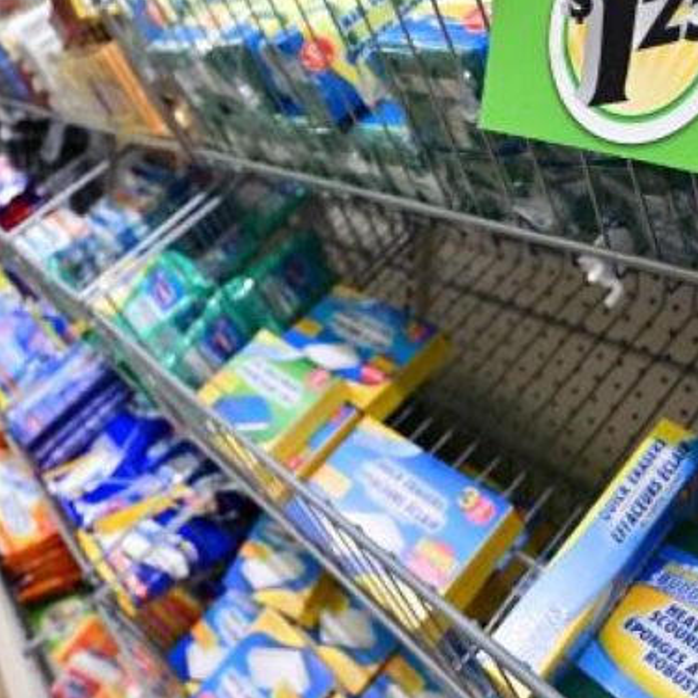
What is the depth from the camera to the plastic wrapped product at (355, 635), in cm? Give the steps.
Edge pixels: (319, 609), (385, 664)
Actual span across the line of sight ≈ 10.7 cm
Span in pixels = √((385 − 319)² + (664 − 609)²) = 86 px
Focal length ≈ 860 px
Depth = focal length × actual span ÷ span in pixels = 860 × 10.7 ÷ 86 = 107.0 cm
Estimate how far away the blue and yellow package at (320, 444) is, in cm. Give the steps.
Edge pixels: (354, 406), (293, 472)
Actual span across the line of sight ≈ 10.1 cm
Span in pixels = √((354 − 293)² + (472 − 406)²) = 90 px
Depth = focal length × actual span ÷ span in pixels = 860 × 10.1 ÷ 90 = 96.5 cm
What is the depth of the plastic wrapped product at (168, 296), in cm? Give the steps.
Edge pixels: (192, 259), (138, 338)
Actual span across the line of sight ≈ 14.2 cm
Span in pixels = √((192 − 138)² + (338 − 259)²) = 96 px
Depth = focal length × actual span ÷ span in pixels = 860 × 14.2 ÷ 96 = 127.2 cm
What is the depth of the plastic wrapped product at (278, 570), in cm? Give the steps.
Edge pixels: (238, 549), (327, 594)
Actual span across the line of sight ≈ 13.6 cm
Span in pixels = √((327 − 238)² + (594 − 549)²) = 100 px
Depth = focal length × actual span ÷ span in pixels = 860 × 13.6 ÷ 100 = 117.0 cm
